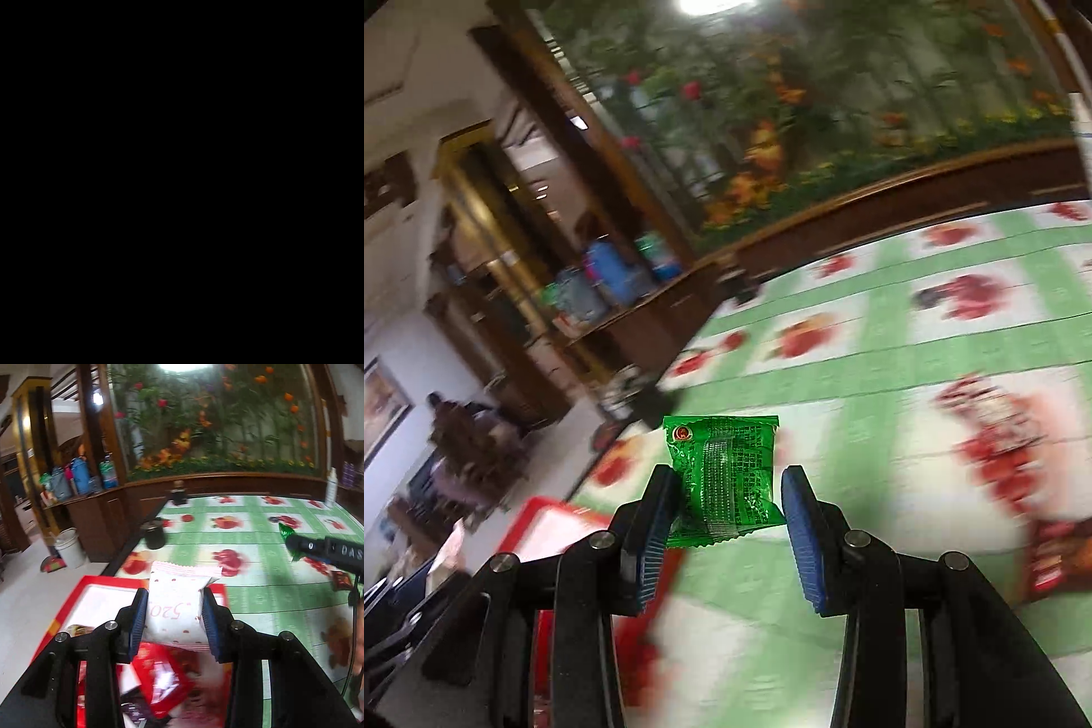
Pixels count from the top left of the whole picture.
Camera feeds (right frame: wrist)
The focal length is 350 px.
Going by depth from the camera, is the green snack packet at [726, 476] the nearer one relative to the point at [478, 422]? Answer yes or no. yes
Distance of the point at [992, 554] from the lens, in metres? 0.115 m or so.
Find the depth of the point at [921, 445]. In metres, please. It's roughly 0.198 m from the lens.
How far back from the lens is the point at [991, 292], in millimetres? About 265 mm.
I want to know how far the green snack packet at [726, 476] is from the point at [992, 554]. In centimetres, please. approx 14.5 cm
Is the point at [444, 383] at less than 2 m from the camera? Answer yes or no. no
